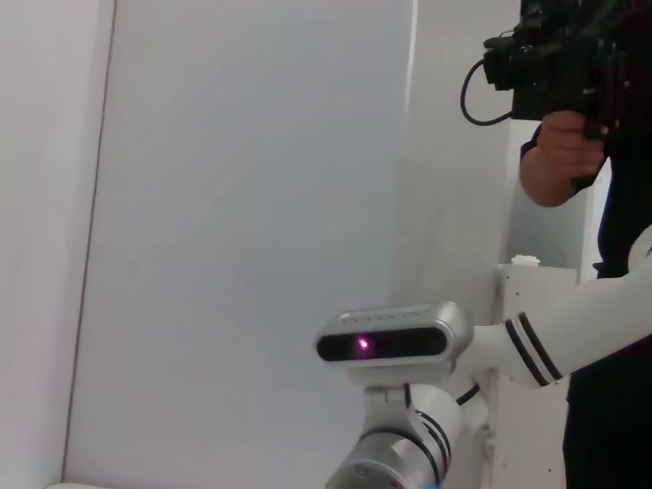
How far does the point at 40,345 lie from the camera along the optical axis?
721 millimetres

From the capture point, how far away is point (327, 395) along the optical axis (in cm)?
78.1

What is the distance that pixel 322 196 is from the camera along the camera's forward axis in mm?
788

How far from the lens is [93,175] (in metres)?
0.819

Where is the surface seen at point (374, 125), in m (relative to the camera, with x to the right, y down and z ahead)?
(0.069, -0.154, 0.781)

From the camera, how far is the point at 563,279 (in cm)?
183.6

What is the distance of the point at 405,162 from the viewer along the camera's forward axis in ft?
2.557

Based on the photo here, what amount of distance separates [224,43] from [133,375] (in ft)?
1.463

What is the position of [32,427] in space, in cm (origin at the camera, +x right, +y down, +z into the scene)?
(-33.0, 20.7, 72.0)

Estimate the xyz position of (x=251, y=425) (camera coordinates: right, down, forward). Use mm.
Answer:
(-86, 225, 787)

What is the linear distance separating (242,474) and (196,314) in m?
0.210

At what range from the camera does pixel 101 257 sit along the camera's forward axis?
2.684ft

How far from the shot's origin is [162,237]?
0.812 metres

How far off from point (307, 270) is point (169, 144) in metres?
0.247

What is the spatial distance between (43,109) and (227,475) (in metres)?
0.490

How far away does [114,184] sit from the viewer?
2.699 feet

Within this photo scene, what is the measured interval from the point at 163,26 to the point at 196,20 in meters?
0.045

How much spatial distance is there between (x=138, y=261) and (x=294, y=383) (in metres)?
0.259
